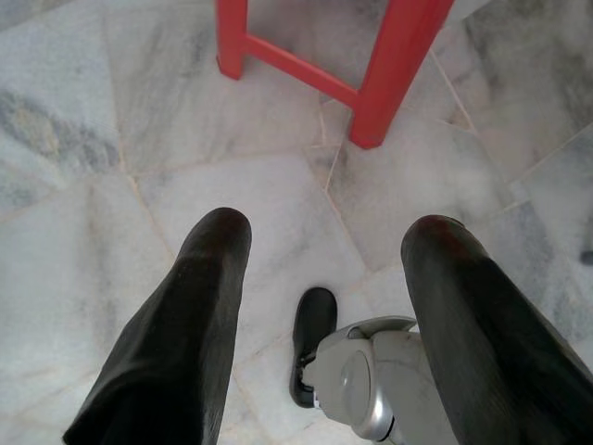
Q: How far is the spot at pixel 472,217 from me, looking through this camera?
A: roughly 70.3cm
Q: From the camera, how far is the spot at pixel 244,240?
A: roughly 10.1cm
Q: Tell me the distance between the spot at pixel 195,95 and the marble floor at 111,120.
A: roughly 15.9cm
